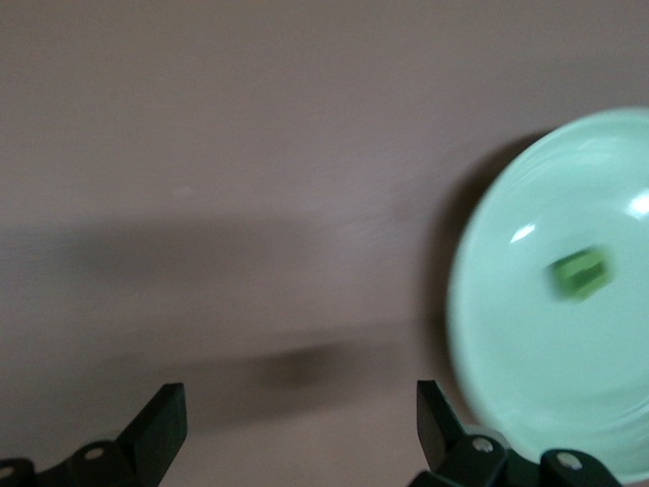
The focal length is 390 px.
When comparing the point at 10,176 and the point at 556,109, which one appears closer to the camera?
the point at 10,176

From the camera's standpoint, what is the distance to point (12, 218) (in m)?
0.19

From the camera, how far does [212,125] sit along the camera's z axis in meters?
0.20

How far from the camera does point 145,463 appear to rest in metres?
0.12

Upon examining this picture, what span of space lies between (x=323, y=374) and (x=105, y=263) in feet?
0.41

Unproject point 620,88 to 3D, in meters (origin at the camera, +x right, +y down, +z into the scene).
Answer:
(0.172, -0.092, 0.228)

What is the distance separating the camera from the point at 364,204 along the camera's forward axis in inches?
8.29

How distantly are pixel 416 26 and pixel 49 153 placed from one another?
0.20 m

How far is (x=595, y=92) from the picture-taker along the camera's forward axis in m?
0.23

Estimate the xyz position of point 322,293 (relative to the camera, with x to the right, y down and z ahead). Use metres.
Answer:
(-0.002, 0.026, 0.210)

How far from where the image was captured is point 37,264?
7.50 inches

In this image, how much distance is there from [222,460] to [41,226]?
15.0cm

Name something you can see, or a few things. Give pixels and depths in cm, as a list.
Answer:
- green plate (507,386): 21.7 cm

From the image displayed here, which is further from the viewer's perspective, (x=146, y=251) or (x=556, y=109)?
(x=556, y=109)

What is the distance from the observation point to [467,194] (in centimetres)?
21.8

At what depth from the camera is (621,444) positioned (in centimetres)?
22.2

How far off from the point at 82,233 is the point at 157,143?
58 mm
